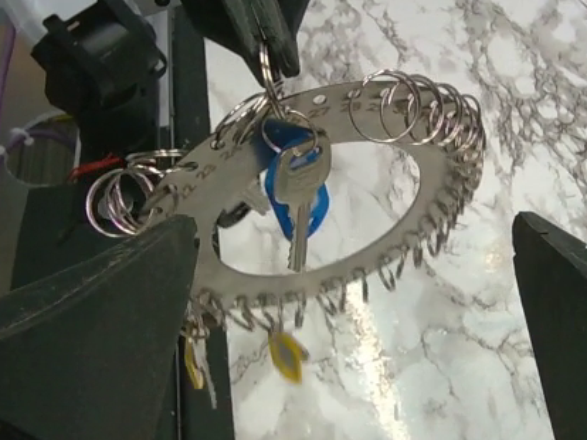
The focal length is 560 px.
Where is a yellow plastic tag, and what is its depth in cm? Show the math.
Position in the image: (287, 352)
Opposite edges: (269, 338), (301, 369)
Span in the image = √((301 - 269)² + (369 - 338)²) = 45 px
Physical span ≈ 3.3 cm
Depth = focal length · physical span / span in the image = 560 · 3.3 / 45 = 41.1 cm
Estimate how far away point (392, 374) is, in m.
0.414
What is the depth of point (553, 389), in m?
0.116
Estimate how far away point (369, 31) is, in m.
0.687
